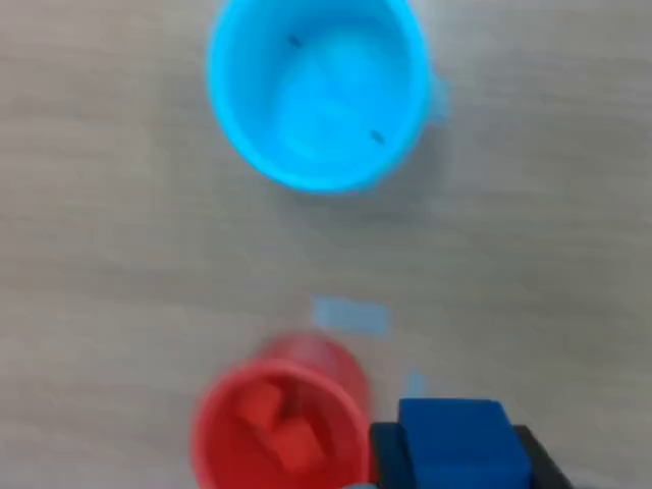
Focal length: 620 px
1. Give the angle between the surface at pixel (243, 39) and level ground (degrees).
82
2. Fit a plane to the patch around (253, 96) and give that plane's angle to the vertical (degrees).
6
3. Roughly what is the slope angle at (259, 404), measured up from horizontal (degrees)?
5
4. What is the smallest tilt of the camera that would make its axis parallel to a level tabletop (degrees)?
77
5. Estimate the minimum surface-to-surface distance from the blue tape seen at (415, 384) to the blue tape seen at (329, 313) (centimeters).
2.5
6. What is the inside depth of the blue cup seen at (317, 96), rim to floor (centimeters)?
7.0
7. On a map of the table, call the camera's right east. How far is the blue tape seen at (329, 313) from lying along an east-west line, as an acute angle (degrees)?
5
